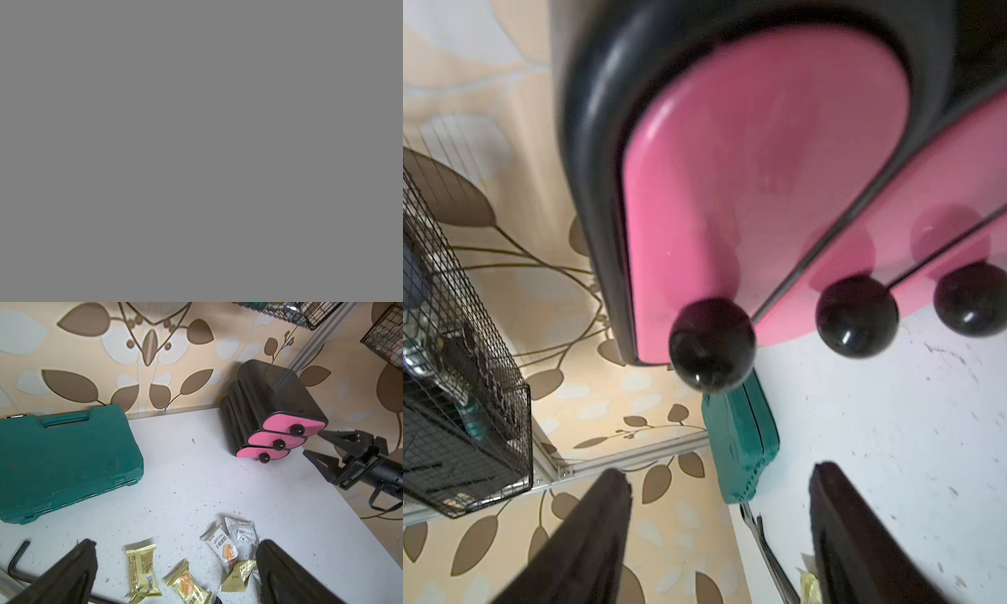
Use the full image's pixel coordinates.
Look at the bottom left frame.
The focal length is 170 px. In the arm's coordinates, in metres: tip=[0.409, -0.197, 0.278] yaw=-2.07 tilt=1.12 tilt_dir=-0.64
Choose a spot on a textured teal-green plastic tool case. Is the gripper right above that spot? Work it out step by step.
Textured teal-green plastic tool case: at (63, 464)
Going straight down, the gripper lands at: (138, 572)
Gap right in the picture: about -0.159 m
Gap up in the picture: about 0.150 m
Picture right, in the arm's axes = (cos(yaw), sin(yaw)) = (cos(-2.07), sin(-2.07)) = (-0.479, -0.878)
Picture up, in the arm's axes = (-sin(yaw), cos(yaw)) = (0.878, -0.479)
Move = gap right * picture right + gap up * picture up = -0.159 * (-0.479, -0.878) + 0.150 * (0.878, -0.479) = (0.208, 0.068) m
Target = tip + move = (0.409, -0.197) + (0.208, 0.068) = (0.617, -0.129) m
Length of the move = sqrt(0.208^2 + 0.068^2) = 0.219 m
Lined up (within 0.02 m)? 0.219 >= 0.02, so no
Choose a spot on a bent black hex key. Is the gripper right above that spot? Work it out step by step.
Bent black hex key: at (15, 561)
Going straight down, the gripper lands at: (138, 572)
Gap right in the picture: about -0.188 m
Gap up in the picture: about 0.011 m
Picture right, in the arm's axes = (cos(yaw), sin(yaw)) = (cos(-2.07), sin(-2.07)) = (-0.479, -0.878)
Picture up, in the arm's axes = (-sin(yaw), cos(yaw)) = (0.878, -0.479)
Move = gap right * picture right + gap up * picture up = -0.188 * (-0.479, -0.878) + 0.011 * (0.878, -0.479) = (0.100, 0.160) m
Target = tip + move = (0.409, -0.197) + (0.100, 0.160) = (0.509, -0.037) m
Length of the move = sqrt(0.100^2 + 0.160^2) = 0.189 m
Lined up (within 0.02 m)? 0.189 >= 0.02, so no
